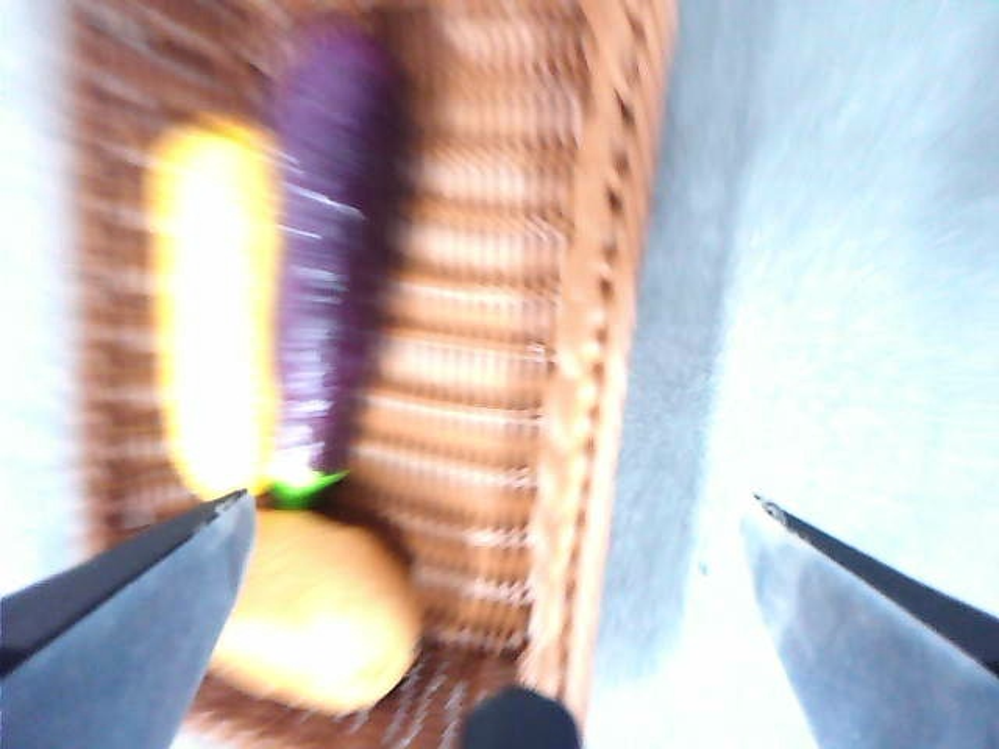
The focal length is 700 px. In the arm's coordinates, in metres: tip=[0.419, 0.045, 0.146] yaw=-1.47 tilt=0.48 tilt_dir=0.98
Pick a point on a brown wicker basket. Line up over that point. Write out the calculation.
Brown wicker basket: at (487, 445)
Going straight down, the gripper lands at: (652, 436)
Gap right in the image ≈ -0.057 m
Gap up in the image ≈ -0.006 m
Image right, in the arm's axes = (cos(yaw), sin(yaw)) = (cos(-1.47), sin(-1.47)) = (0.101, -0.995)
Image up, in the arm's axes = (-sin(yaw), cos(yaw)) = (0.995, 0.101)
Move = gap right × image right + gap up × image up = -0.057 × (0.101, -0.995) + (-0.006) × (0.995, 0.101) = (-0.012, 0.056) m
Goal = tip + move = (0.419, 0.045) + (-0.012, 0.056) = (0.407, 0.101) m
Distance to move = √((-0.012)² + 0.056²) = 0.057 m
Lined up to begin with (within 0.02 m)? 0.057 ≥ 0.02, so no
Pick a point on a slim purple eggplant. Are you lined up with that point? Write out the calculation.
Slim purple eggplant: at (337, 108)
Going straight down, the gripper lands at: (652, 436)
Gap right in the image ≈ -0.079 m
Gap up in the image ≈ 0.098 m
Image right, in the arm's axes = (cos(yaw), sin(yaw)) = (cos(-1.47), sin(-1.47)) = (0.101, -0.995)
Image up, in the arm's axes = (-sin(yaw), cos(yaw)) = (0.995, 0.101)
Move = gap right × image right + gap up × image up = -0.079 × (0.101, -0.995) + 0.098 × (0.995, 0.101) = (0.090, 0.089) m
Goal = tip + move = (0.419, 0.045) + (0.090, 0.089) = (0.509, 0.134) m
Distance to move = √(0.090² + 0.089²) = 0.127 m
Lined up (within 0.02 m)? 0.127 ≥ 0.02, so no
